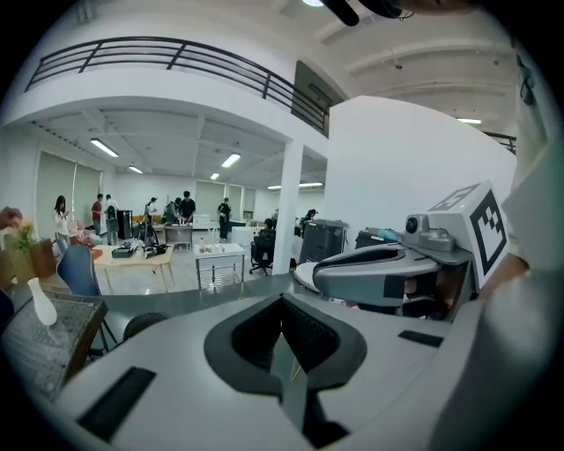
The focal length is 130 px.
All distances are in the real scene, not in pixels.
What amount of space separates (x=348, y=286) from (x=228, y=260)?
2038 millimetres

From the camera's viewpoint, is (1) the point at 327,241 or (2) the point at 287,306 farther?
(1) the point at 327,241

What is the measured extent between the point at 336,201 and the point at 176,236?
4770 millimetres

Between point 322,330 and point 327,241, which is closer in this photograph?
point 322,330

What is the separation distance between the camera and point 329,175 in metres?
2.785

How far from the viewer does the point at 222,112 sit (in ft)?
4.612

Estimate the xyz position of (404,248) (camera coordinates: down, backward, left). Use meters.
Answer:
(0.025, -0.112, -0.131)

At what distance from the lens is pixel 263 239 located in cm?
263.7

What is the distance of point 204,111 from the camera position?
133.2cm

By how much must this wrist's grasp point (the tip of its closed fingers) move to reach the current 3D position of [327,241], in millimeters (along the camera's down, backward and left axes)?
(164, -1643, -613)

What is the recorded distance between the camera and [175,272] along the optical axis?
2356 mm

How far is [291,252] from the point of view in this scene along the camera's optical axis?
8.315ft

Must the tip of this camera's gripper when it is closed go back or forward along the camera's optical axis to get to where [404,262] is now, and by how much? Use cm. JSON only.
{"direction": "back", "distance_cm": 2.9}

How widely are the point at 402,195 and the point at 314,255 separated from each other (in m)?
1.805

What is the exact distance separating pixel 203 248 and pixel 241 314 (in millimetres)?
2066

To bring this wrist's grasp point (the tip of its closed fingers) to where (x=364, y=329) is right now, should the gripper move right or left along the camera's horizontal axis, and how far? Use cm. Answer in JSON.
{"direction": "right", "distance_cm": 3.2}

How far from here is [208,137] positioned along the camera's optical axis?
2.470m

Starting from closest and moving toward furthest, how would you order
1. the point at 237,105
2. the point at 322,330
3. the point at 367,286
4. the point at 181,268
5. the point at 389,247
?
the point at 322,330, the point at 367,286, the point at 389,247, the point at 237,105, the point at 181,268

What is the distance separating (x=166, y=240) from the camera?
350.5 cm

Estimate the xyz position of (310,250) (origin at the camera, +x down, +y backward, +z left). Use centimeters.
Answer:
(38.5, -202.2, -44.8)

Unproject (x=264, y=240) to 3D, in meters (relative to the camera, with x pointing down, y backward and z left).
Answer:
(0.302, -2.636, 0.339)

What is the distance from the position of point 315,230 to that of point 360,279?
6.287 ft

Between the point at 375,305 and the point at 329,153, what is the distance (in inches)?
132.29

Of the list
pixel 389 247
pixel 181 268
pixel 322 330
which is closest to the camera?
pixel 322 330

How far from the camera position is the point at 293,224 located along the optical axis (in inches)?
96.23

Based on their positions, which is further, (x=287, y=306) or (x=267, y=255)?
(x=267, y=255)

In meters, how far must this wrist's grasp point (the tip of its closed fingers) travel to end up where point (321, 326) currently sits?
0.051
